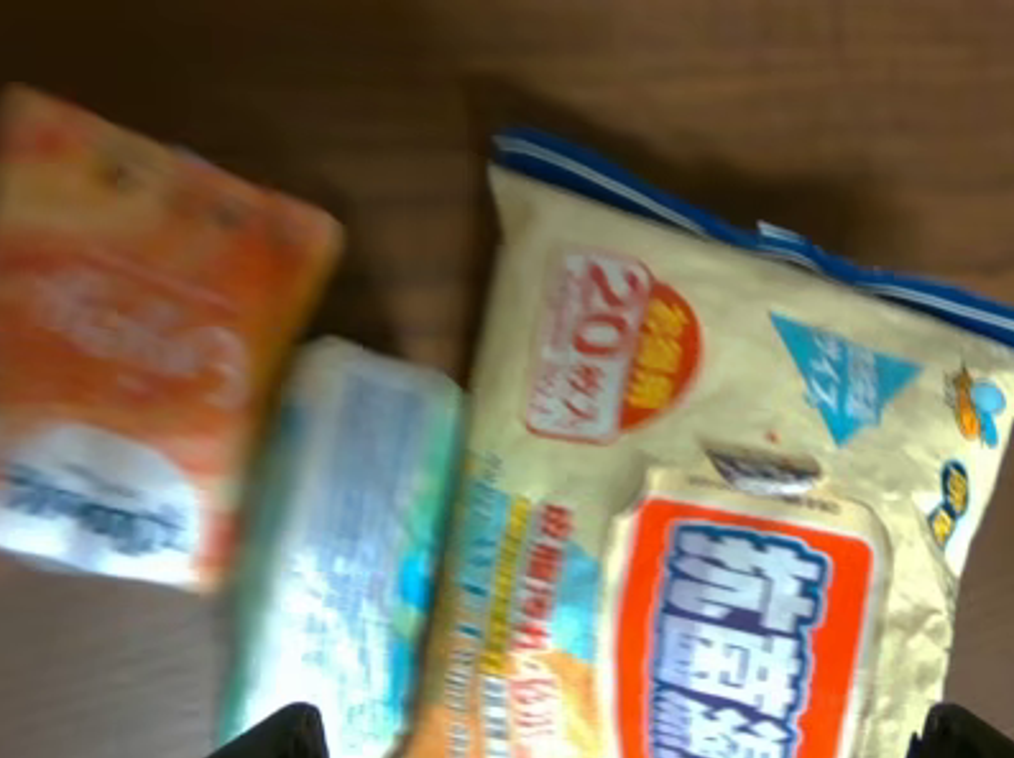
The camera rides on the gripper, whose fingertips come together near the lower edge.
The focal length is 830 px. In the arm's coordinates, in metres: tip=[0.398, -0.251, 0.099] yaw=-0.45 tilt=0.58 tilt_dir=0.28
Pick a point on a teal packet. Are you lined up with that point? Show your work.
Teal packet: at (343, 537)
Where the gripper would land: (438, 599)
Error right in the picture ≈ -0.019 m
Error up in the picture ≈ 0.014 m
Picture right, in the arm's axes = (cos(yaw), sin(yaw)) = (cos(-0.45), sin(-0.45)) = (0.900, -0.435)
Picture up, in the arm's axes = (-sin(yaw), cos(yaw)) = (0.435, 0.900)
Move = error right · picture right + error up · picture up = -0.019 · (0.900, -0.435) + 0.014 · (0.435, 0.900) = (-0.011, 0.021) m
Target = tip + move = (0.398, -0.251) + (-0.011, 0.021) = (0.387, -0.230) m
Length of the move = √((-0.011)² + 0.021²) = 0.024 m
Lined up (within 0.02 m)? 0.024 ≥ 0.02, so no
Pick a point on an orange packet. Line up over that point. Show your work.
Orange packet: at (144, 269)
Where the gripper would land: (438, 599)
Error right in the picture ≈ -0.049 m
Error up in the picture ≈ 0.061 m
Picture right, in the arm's axes = (cos(yaw), sin(yaw)) = (cos(-0.45), sin(-0.45)) = (0.900, -0.435)
Picture up, in the arm's axes = (-sin(yaw), cos(yaw)) = (0.435, 0.900)
Move = error right · picture right + error up · picture up = -0.049 · (0.900, -0.435) + 0.061 · (0.435, 0.900) = (-0.018, 0.076) m
Target = tip + move = (0.398, -0.251) + (-0.018, 0.076) = (0.380, -0.175) m
Length of the move = √((-0.018)² + 0.076²) = 0.078 m
Lined up before the move (within 0.02 m)? 0.078 ≥ 0.02, so no
